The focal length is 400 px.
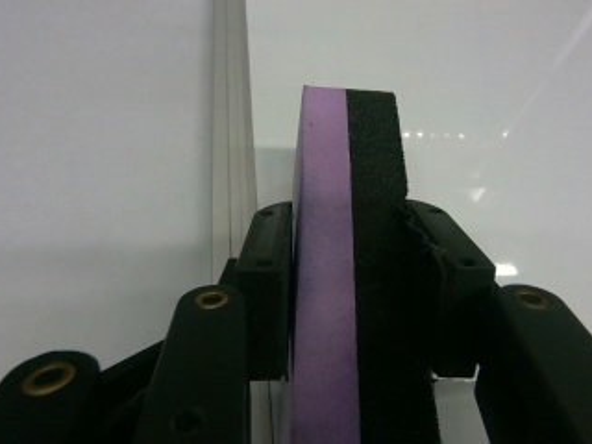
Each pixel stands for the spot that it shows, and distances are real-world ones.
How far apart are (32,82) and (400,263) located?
0.648ft

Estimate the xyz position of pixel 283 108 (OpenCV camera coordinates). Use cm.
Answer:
(-0.5, -5.2, 18.2)

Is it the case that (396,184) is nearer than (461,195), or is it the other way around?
(396,184)

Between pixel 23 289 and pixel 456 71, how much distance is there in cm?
21.5

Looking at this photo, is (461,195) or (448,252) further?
(461,195)

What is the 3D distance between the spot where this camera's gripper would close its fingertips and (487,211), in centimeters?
8.1

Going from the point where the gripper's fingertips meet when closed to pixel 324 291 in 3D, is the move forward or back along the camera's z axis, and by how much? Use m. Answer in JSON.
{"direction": "back", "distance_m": 0.032}

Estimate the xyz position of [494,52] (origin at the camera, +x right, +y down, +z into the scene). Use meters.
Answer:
(0.109, -0.092, 0.214)

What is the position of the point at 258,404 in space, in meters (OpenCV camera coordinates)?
(-0.009, 0.046, 0.101)

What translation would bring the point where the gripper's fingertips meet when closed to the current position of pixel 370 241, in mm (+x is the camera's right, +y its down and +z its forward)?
(3, -2, -25)

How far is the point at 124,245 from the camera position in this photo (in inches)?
6.05

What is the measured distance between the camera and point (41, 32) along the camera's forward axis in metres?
0.211

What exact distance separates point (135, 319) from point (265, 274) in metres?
0.087

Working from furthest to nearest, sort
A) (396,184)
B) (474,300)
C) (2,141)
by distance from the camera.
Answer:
(2,141)
(396,184)
(474,300)

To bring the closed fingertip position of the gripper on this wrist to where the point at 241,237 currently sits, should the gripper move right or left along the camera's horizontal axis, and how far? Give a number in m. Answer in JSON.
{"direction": "left", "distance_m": 0.033}

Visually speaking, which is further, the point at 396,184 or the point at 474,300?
the point at 396,184

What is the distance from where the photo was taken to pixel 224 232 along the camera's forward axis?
14.7 cm

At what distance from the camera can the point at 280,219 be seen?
9.4 cm

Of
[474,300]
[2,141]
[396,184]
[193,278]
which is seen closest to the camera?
[474,300]

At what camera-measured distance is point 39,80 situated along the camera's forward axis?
0.635 ft

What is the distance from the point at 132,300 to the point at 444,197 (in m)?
0.127

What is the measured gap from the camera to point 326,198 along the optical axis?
0.091m

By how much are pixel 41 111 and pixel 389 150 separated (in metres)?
0.166

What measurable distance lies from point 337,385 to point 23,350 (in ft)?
0.382

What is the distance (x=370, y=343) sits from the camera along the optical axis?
7.5 cm

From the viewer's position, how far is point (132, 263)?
15.0 centimetres

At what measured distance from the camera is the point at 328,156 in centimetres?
9.7
